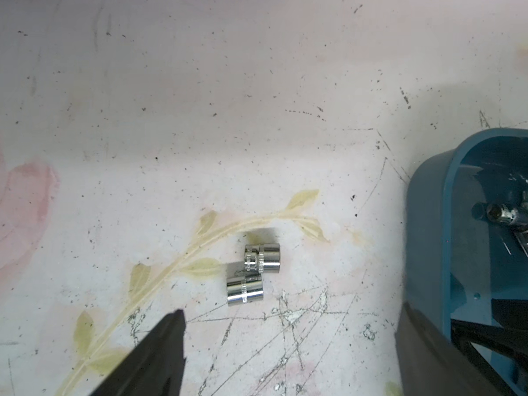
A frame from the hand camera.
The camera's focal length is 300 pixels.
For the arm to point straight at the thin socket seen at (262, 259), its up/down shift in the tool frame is 6 cm down.
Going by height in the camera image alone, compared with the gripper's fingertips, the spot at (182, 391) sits lower.
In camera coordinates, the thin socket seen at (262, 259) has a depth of 21 cm.
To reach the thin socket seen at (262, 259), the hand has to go left.
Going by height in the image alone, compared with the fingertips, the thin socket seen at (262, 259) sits higher.
